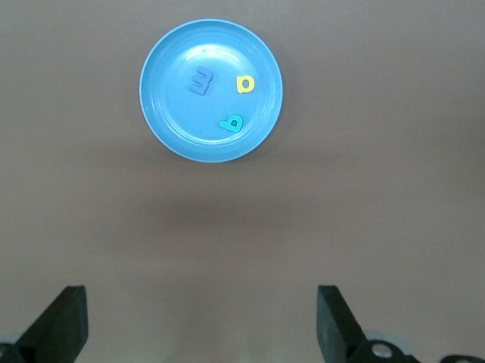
**Question:** Along the gripper's axis, how far is the blue plate near (210, 81) ahead of the jaws? Measure in centimetres.
**Answer:** 40.1 centimeters

**Question:** How big a vertical shift, in the end effector's frame, aims the gripper at the blue plate near (210, 81)? Measure in centimetres.
**Answer:** 12.0 centimeters up

